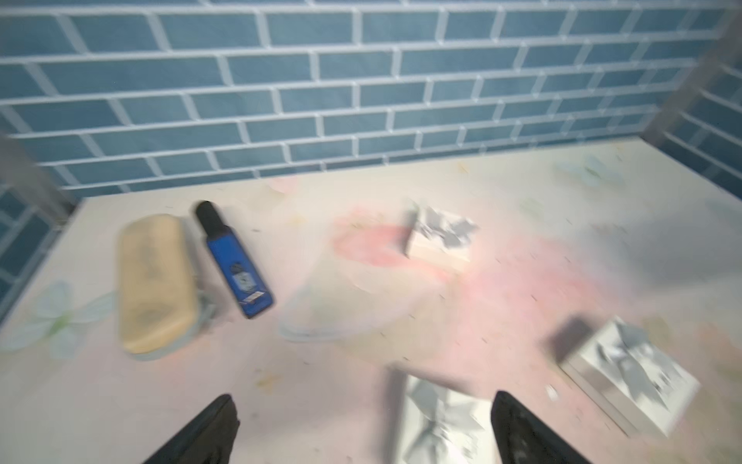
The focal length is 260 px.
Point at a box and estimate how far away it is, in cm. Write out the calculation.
Location: (632, 379)
Edge pixels: (603, 410), (661, 352)
Span in the image = √((661 - 603)² + (410 - 352)²) = 82 px
Real span ≈ 7.3 cm
Distance = focal length · real span / span in the image = 260 · 7.3 / 82 = 23.1 cm
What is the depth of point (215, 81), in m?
0.340
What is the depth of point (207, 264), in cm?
33.6
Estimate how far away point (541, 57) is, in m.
0.436
